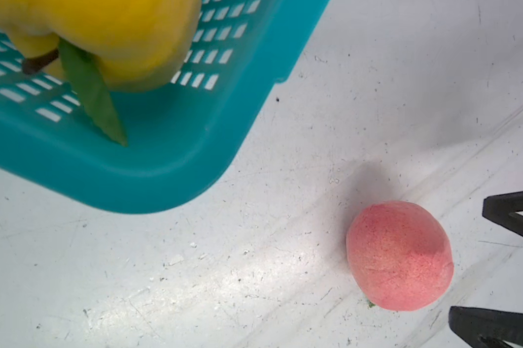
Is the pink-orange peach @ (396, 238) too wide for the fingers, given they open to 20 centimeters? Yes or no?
no
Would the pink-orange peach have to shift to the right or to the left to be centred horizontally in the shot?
left
